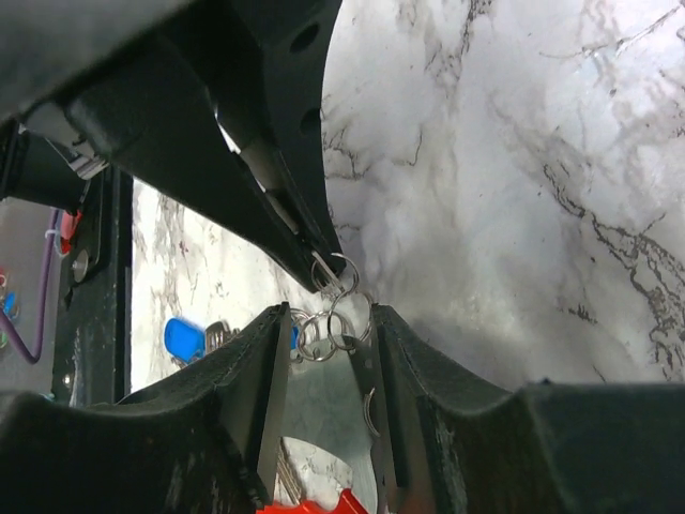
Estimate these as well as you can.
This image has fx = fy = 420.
Can you tell how far the surface at (611, 19) is from the camera, in millimeters? Answer in JSON.
=> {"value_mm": 130}
I need to know if the surface at (516, 94) is closer than 200 millimetres to the camera. Answer in JSON.
=> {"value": true}
Looking at this photo, is the surface at (290, 159) or the surface at (401, 284) farther from where the picture was taken? Answer in JSON.
=> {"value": "surface at (401, 284)"}
Could you tell me how far apart the surface at (258, 310) and the surface at (401, 284) really are, in millimeters? Answer in JSON.
=> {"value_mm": 87}
